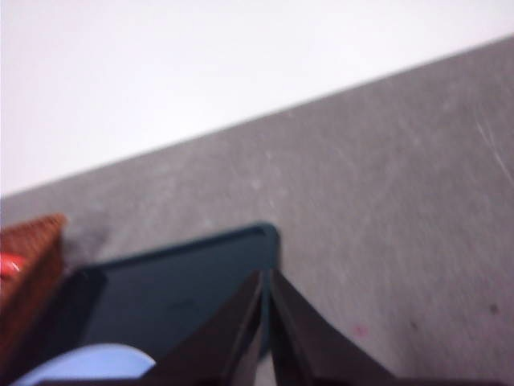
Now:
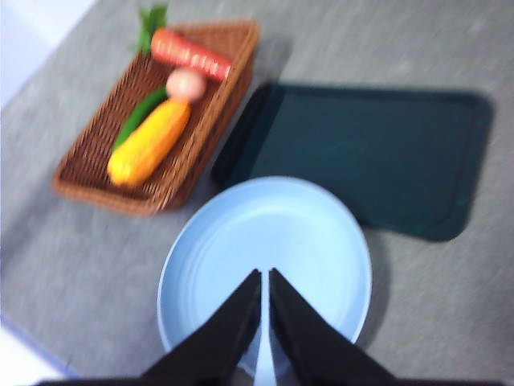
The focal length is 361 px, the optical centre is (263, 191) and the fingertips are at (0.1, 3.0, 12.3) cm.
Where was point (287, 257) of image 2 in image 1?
out of view
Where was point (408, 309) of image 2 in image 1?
out of view
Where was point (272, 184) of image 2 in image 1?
[84, 357]
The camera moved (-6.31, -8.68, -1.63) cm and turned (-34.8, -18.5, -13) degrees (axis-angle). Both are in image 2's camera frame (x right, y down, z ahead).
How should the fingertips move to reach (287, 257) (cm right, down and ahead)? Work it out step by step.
Same point in image 1: out of view, so can't triangulate
Depth ~ 34.3 cm
Right of the camera = (x - centre x) * depth / focal length = (287 - 263) * 34.3 / 361 = 2.3 cm
Down from the camera = (y - centre y) * depth / focal length = (257 - 191) * 34.3 / 361 = 6.3 cm
Offset = (right, down, depth) - fingertips = (2.3, 6.3, 34.3) - (0.1, 3.0, 12.3) = (2.2, 3.3, 22.0) cm
If I closed now, would that point be between the fingertips? no
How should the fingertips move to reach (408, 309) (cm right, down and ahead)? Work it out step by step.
Same point in image 1: out of view, so can't triangulate
Depth ~ 28.4 cm
Right of the camera = (x - centre x) * depth / focal length = (408 - 263) * 28.4 / 361 = 11.4 cm
Down from the camera = (y - centre y) * depth / focal length = (309 - 191) * 28.4 / 361 = 9.3 cm
Offset = (right, down, depth) - fingertips = (11.4, 9.3, 28.4) - (0.1, 3.0, 12.3) = (11.3, 6.3, 16.1) cm
If I closed now, would that point be between the fingertips? no
